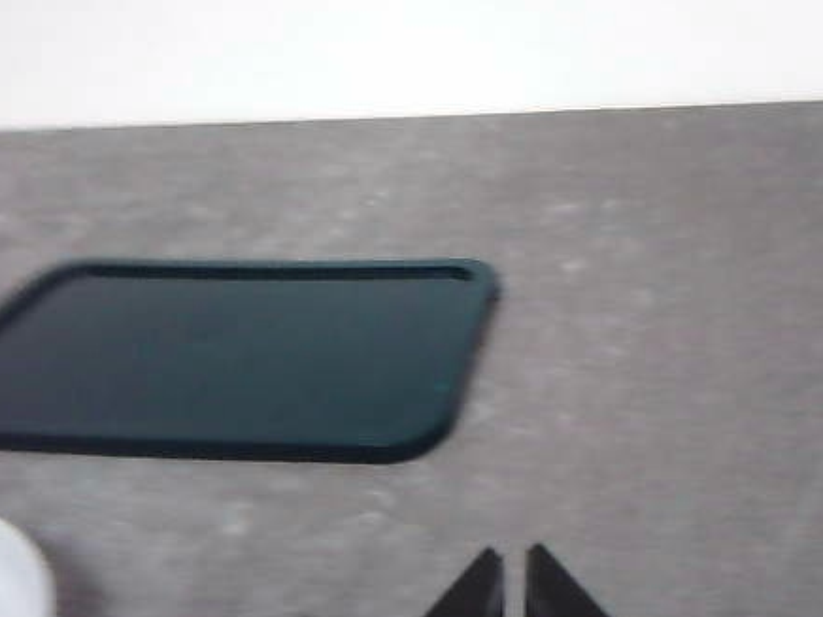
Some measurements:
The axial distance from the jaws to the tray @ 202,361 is 10.7 inches.
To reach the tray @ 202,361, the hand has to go left.
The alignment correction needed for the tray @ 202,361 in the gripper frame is 5.7 inches left and 2.7 inches down.
